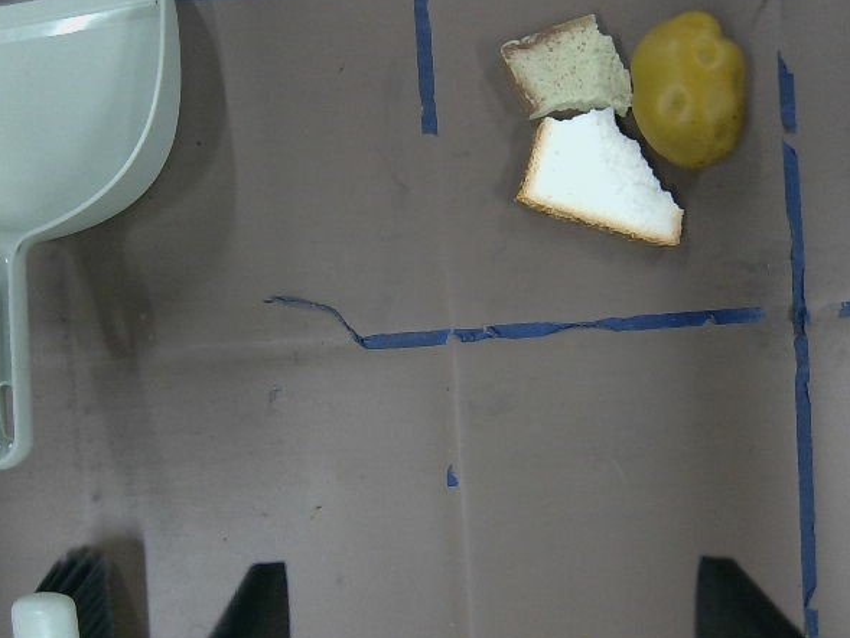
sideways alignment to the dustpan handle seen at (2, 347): Left: 26.0 centimeters.
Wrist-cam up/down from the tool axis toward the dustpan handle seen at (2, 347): Up.
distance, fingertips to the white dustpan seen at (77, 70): 43.9 centimeters.
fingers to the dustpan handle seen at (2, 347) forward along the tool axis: 22.1 centimeters.
